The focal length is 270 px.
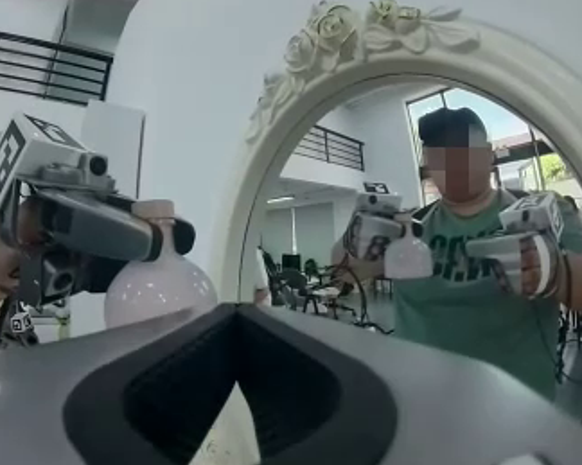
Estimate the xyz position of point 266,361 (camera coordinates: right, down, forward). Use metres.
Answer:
(-0.008, 0.049, 0.101)

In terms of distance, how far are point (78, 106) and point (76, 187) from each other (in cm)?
391.8

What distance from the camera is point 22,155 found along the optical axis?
139mm

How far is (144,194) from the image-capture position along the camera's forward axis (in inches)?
36.56

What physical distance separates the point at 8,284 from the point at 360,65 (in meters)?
0.41

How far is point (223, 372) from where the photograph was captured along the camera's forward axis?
107 millimetres

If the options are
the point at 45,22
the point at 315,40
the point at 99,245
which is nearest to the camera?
the point at 99,245

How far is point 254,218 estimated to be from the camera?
422 millimetres

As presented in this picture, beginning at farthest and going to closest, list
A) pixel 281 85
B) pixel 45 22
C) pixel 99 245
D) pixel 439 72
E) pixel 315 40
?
pixel 45 22 → pixel 281 85 → pixel 315 40 → pixel 439 72 → pixel 99 245

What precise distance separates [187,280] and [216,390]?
0.263 feet

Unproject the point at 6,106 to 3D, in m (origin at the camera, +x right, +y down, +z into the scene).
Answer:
(-3.523, -1.401, 2.002)

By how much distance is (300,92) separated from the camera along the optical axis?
295mm

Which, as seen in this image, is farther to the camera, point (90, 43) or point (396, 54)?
point (90, 43)

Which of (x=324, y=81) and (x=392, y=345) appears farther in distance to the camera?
(x=324, y=81)

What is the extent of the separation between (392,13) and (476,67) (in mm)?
91

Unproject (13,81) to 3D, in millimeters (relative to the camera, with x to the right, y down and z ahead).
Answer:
(-3770, -1899, 2137)

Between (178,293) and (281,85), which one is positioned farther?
(281,85)

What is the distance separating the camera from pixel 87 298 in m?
0.88

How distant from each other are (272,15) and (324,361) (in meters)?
0.47

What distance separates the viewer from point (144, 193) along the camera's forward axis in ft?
3.05

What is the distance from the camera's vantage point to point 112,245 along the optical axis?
0.14 m

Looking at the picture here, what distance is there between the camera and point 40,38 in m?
2.35

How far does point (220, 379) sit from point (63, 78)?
4.62 meters
